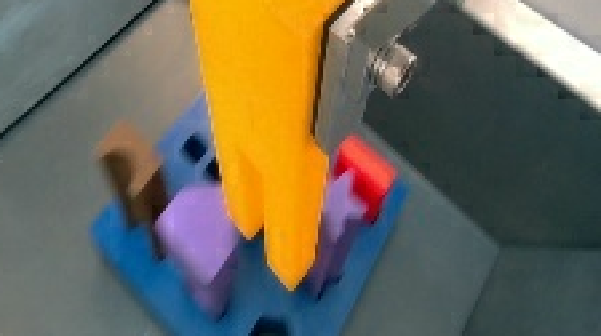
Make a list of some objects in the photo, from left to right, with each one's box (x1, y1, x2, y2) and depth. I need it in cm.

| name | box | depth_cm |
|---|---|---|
| brown block | [96, 120, 168, 240] | 32.5 |
| purple star block | [155, 184, 240, 317] | 29.2 |
| purple star block | [305, 171, 366, 296] | 30.1 |
| red block | [334, 136, 398, 221] | 37.0 |

